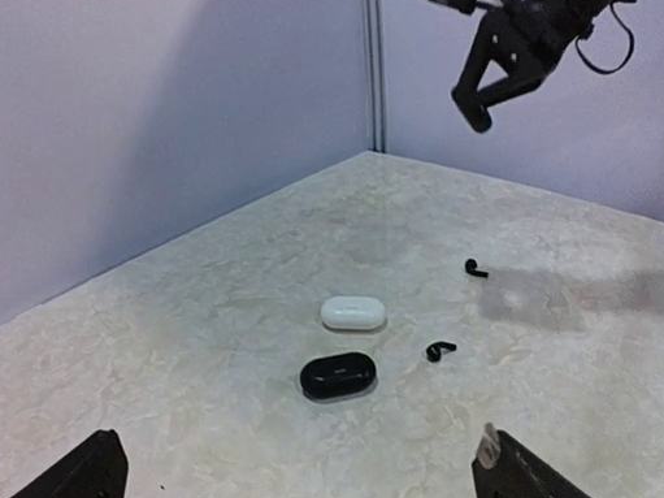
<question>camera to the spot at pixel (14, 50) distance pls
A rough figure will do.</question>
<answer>16 in</answer>
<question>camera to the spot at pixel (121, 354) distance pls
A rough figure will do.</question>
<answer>17 in</answer>
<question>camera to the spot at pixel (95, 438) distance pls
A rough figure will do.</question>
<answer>3 in</answer>
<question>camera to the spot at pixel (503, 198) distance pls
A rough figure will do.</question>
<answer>28 in</answer>
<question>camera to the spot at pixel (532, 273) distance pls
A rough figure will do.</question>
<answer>20 in</answer>
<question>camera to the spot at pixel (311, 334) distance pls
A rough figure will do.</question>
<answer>18 in</answer>
